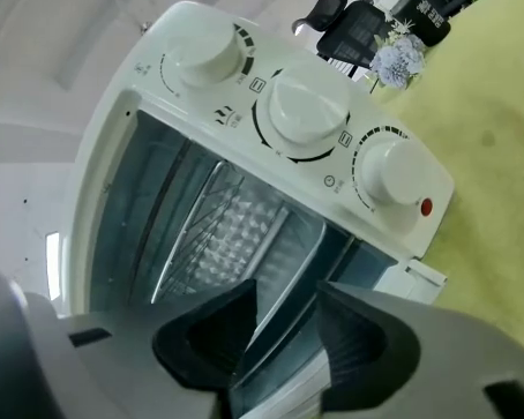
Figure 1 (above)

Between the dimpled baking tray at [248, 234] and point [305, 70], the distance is 0.319 meters.
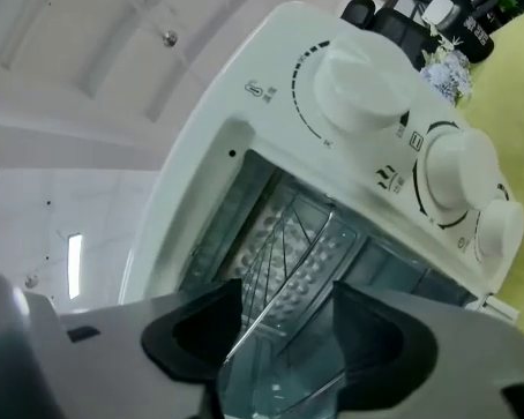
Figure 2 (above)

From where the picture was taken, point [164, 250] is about 0.077 meters away.
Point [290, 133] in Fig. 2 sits 0.062 meters from the camera.
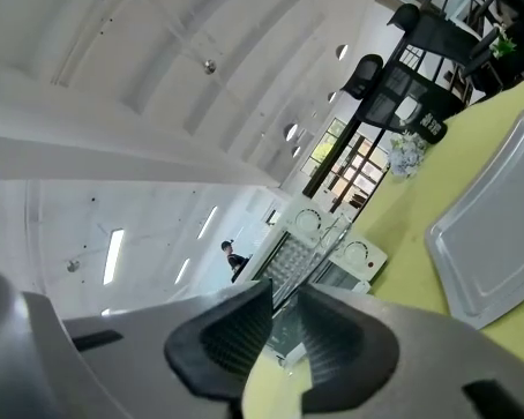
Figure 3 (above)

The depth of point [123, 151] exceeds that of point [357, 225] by 0.431 meters.
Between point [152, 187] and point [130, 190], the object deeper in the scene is point [152, 187].
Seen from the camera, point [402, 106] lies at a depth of 0.377 meters.
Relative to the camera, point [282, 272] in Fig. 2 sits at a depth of 0.340 meters.
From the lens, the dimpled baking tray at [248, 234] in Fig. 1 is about 0.357 meters away.
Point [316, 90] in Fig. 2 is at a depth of 0.056 meters.
